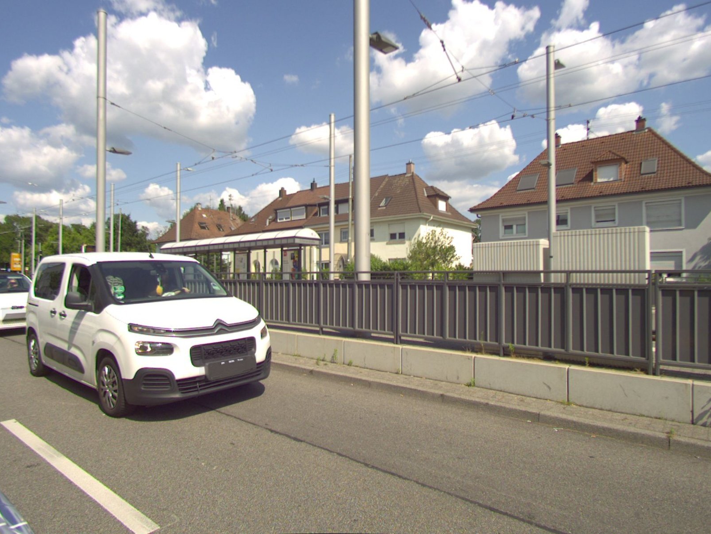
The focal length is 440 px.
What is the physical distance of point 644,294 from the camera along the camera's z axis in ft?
14.2

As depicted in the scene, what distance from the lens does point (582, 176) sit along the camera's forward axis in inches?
1180

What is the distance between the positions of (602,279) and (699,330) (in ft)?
2.89

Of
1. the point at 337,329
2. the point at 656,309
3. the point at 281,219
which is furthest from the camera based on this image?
the point at 281,219

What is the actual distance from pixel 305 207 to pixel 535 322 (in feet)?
134

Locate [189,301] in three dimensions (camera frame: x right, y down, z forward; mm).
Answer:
(-1909, 392, 5001)

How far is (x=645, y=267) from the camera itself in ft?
14.4

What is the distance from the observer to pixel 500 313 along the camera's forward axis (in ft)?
16.7

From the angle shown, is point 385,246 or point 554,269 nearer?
point 554,269

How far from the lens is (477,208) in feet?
106

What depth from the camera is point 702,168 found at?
83.8 ft

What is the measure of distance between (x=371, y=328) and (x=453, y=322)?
4.05ft

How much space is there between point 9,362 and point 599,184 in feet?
101

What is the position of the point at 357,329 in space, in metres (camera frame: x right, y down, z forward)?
(0.02, 0.87, 6.44)

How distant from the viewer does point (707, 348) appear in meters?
4.02

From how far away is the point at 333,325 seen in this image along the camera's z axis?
6.71 m

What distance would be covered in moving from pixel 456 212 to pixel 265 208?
74.3ft

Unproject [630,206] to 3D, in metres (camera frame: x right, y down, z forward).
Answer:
(16.10, -3.42, 26.85)

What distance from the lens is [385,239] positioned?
37.6m

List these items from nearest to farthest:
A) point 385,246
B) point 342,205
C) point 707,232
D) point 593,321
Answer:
point 593,321, point 707,232, point 385,246, point 342,205

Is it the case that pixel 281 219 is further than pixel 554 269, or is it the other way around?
pixel 281 219

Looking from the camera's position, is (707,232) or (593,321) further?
(707,232)

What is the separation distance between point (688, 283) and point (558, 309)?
3.67ft
